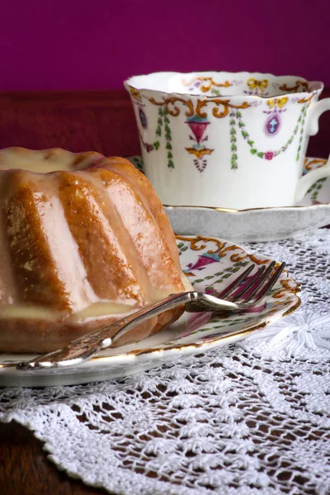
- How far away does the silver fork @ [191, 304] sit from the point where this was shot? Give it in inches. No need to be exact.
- around 22 inches
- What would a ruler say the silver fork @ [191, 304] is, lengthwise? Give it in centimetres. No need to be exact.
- around 14 centimetres
